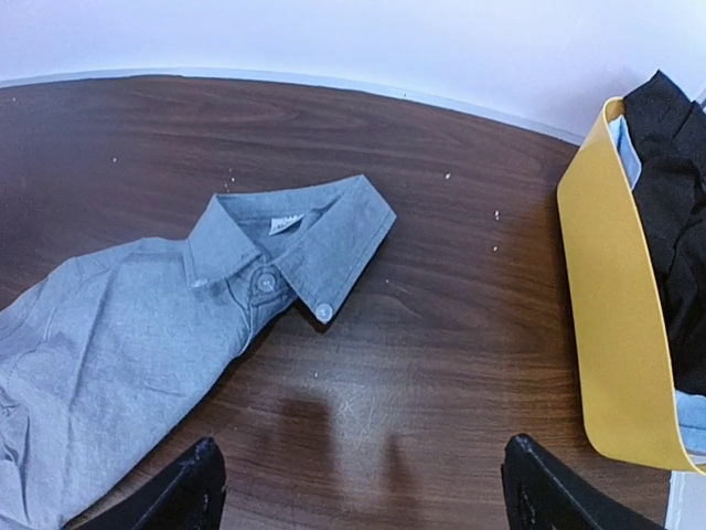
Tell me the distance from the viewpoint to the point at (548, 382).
Close to 27.0 centimeters.
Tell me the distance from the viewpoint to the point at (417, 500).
Close to 22.8 centimeters.
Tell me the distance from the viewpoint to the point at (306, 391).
Close to 25.5 centimeters.
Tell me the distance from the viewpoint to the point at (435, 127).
Close to 36.7 centimeters.
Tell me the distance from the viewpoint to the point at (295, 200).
Close to 29.5 centimeters.
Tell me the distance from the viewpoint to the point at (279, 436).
Close to 24.0 centimeters.
